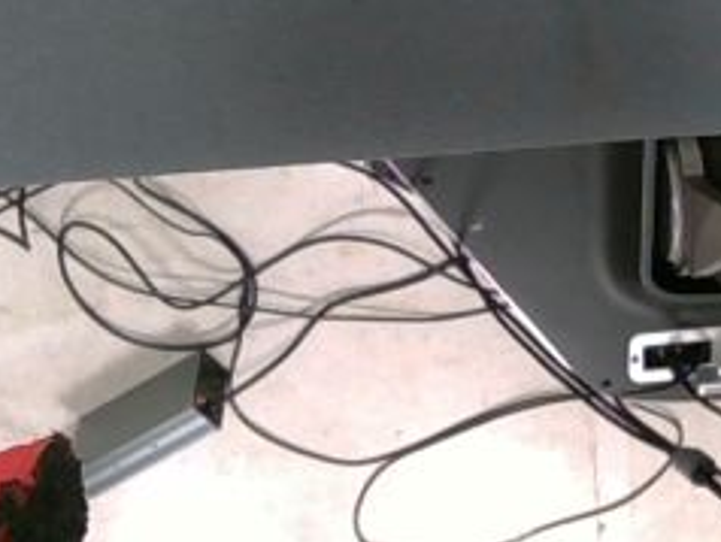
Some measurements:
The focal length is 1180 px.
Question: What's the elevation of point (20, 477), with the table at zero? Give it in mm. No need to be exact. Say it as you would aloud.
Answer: One hundred twenty millimetres.

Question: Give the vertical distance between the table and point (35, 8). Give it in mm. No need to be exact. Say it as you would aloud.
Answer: Zero millimetres.

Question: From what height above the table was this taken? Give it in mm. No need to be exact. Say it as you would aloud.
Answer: One hundred eighty-two millimetres.

